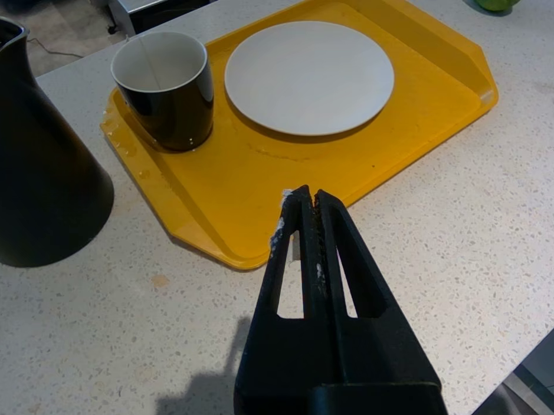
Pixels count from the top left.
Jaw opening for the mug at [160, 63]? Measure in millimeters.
A grasp on the mug at [160, 63] requires a jaw opening of about 87 mm.
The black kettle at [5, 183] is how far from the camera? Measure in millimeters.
The black kettle at [5, 183] lies at roughly 296 mm from the camera.
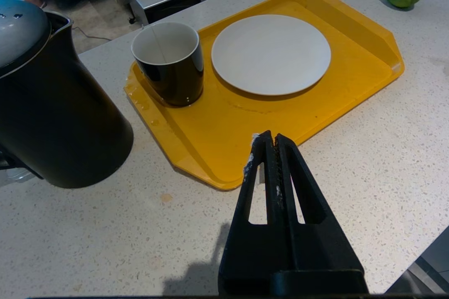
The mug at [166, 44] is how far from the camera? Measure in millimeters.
The mug at [166, 44] lies at roughly 411 mm from the camera.
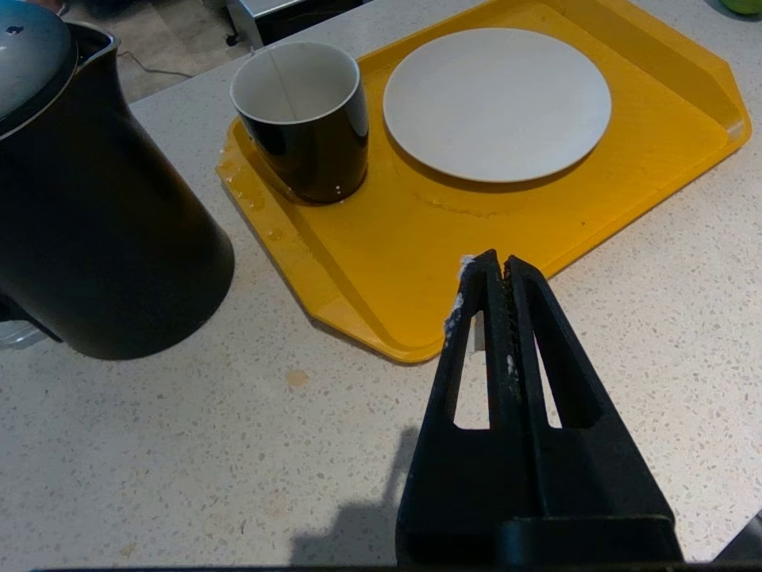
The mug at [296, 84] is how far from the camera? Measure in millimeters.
The mug at [296, 84] lies at roughly 411 mm from the camera.
